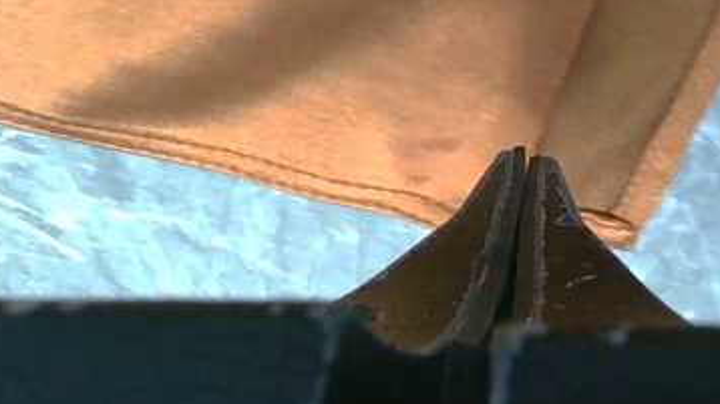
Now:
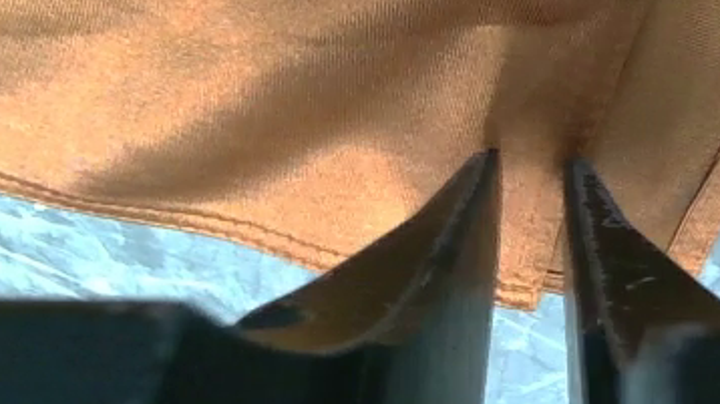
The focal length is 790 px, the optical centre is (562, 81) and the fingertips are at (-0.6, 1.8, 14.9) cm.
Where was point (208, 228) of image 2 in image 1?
[182, 155]
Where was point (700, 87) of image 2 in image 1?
[666, 16]
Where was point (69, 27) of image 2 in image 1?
out of view
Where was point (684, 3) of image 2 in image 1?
out of view
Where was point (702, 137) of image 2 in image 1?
[666, 66]
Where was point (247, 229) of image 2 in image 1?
[223, 155]
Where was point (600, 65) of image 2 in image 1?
out of view
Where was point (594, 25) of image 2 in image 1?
out of view
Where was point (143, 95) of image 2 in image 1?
[131, 10]
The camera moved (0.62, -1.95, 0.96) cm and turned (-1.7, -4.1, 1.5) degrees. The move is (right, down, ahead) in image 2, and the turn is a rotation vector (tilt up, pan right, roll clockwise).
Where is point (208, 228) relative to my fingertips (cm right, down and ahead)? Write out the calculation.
Match in image 1: (182, 155)
Lens distortion: small
With the camera's turn undone = (182, 155) rotated by (1.7, 4.1, -1.5) degrees = (252, 138)
Disparity in y = 138 - 228 = -90 px
Pixels from centre = 138 - 81 = 57 px
Depth = (focal length * move down - pixels from centre * move ahead) / disparity = (790 * (-1.95) - 57 * 0.96) / (-90) = (-1540.5 - 54.72) / (-90) = -1595.22 / (-90) = 17.7 cm
Right of the camera = (x - centre x) * depth / focal length = (208 - 562) * 17.7 / 790 = -7.9 cm
Down from the camera = (y - centre y) * depth / focal length = (228 - 81) * 17.7 / 790 = 3.3 cm
From the fingertips = (right, down, depth) - fingertips = (-7.9, 3.3, 17.7) - (-0.6, 1.8, 14.9) = (-7.3, 1.5, 2.8) cm
Between the fingers? no
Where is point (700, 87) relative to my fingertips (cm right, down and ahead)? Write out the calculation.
Match in image 1: (666, 16)
Lens distortion: small
With the camera's turn undone = (666, 16) rotated by (1.7, 4.1, -1.5) degrees = (722, -12)
Disparity in y = -12 - 87 = -99 px
Pixels from centre = -12 - 81 = -93 px
Depth = (focal length * move down - pixels from centre * move ahead) / disparity = (790 * (-1.95) - (-93) * 0.96) / (-99) = (-1540.5 - (-89.28)) / (-99) = -1451.22 / (-99) = 14.7 cm
Right of the camera = (x - centre x) * depth / focal length = (700 - 562) * 14.7 / 790 = 2.6 cm
Down from the camera = (y - centre y) * depth / focal length = (87 - 81) * 14.7 / 790 = 0.1 cm
From the fingertips = (right, down, depth) - fingertips = (2.6, 0.1, 14.7) - (-0.6, 1.8, 14.9) = (3.2, -1.7, -0.2) cm
Between the fingers? maybe
